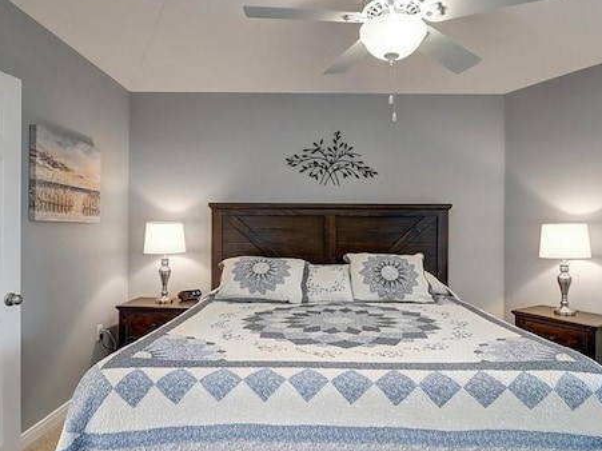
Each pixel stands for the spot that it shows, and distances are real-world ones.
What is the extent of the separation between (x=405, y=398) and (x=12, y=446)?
216cm

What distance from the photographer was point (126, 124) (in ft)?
13.6

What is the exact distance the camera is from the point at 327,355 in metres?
1.88

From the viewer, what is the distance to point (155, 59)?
145 inches

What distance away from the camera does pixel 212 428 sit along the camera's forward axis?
1642mm

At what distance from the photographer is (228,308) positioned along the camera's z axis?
9.63 feet

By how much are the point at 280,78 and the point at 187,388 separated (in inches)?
114

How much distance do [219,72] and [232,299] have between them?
191 centimetres

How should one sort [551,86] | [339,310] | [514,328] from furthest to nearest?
[551,86], [339,310], [514,328]

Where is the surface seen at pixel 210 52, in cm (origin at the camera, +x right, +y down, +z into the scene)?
(-70, -134, 357)

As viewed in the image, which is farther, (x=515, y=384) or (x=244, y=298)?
(x=244, y=298)

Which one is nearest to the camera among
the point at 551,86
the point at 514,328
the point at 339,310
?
the point at 514,328

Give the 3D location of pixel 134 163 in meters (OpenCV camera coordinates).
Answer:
(-1.52, -0.56, 4.19)

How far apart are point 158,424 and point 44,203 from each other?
184 cm

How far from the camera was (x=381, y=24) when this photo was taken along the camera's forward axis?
2.10m

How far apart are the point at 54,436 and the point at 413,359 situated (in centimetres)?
244

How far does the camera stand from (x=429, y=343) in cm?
204

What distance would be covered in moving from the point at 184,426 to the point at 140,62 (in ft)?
9.90

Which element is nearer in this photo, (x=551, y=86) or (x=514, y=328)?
(x=514, y=328)

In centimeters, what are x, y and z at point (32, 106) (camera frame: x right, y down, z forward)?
(-164, -73, 284)

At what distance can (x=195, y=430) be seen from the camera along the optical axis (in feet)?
5.40

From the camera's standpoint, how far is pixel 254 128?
4.16 meters
